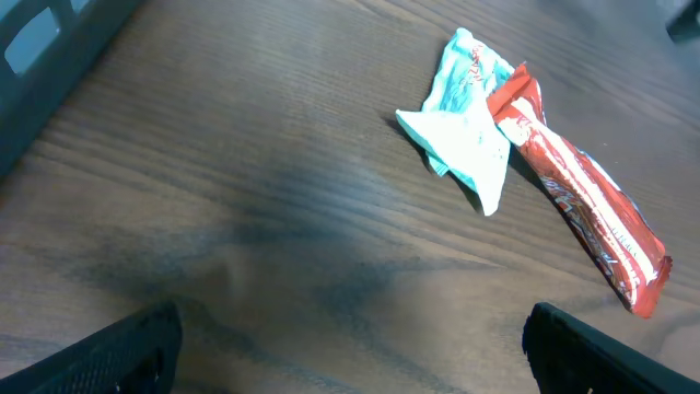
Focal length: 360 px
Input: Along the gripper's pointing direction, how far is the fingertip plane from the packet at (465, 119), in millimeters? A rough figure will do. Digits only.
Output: 145
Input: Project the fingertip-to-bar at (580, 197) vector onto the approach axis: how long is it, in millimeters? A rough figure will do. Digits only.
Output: 136
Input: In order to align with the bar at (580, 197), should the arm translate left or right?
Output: right
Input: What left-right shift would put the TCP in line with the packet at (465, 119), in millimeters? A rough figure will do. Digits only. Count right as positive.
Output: 69
